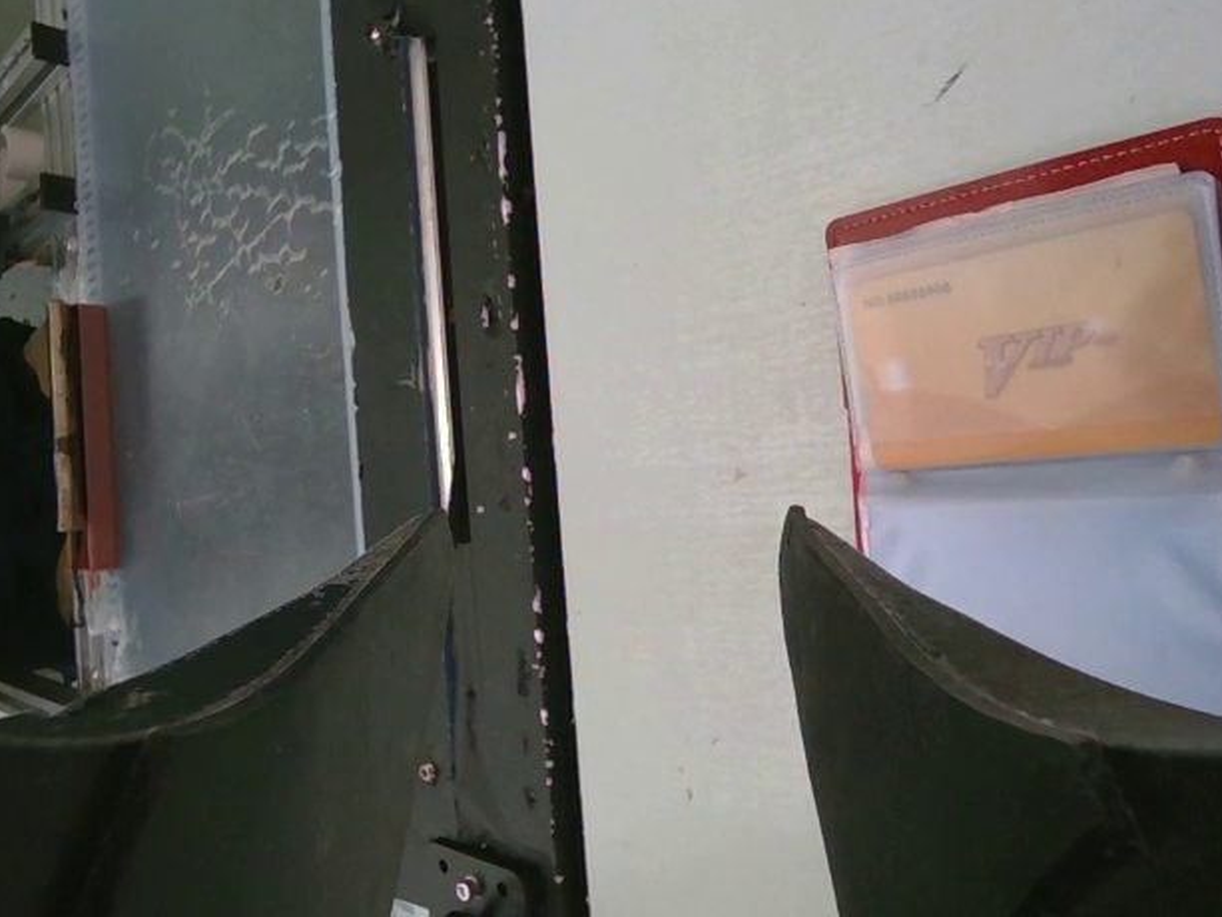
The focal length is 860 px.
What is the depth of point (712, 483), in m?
0.30
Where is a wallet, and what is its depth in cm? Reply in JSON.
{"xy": [1069, 499], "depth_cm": 21.8}
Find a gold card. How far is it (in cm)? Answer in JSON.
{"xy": [1027, 347], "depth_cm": 21.9}
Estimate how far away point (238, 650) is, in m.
0.09
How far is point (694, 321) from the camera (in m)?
0.30
